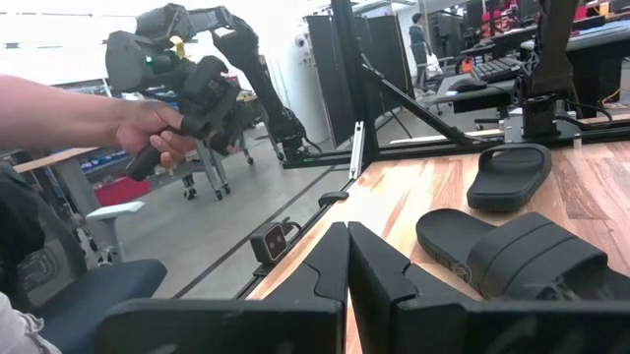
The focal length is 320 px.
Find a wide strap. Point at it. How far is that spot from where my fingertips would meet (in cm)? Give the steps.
Where the fingertips would meet: pixel (346, 232), depth ≈ 10.9 cm
Wide strap: pixel (528, 252), depth ≈ 28.5 cm
Forward = object depth − fingertip depth = 28.5 − 10.9 = 17.6 cm
Right of the fingertips ≈ 18.1 cm
Down from the fingertips ≈ 4.8 cm
Straight-line distance = √(forward² + right² + down²) = √(17.6² + 18.1² + 4.8²) = 25.7 cm
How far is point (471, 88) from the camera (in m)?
1.067
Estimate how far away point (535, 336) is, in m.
0.036
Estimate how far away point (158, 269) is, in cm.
109.6
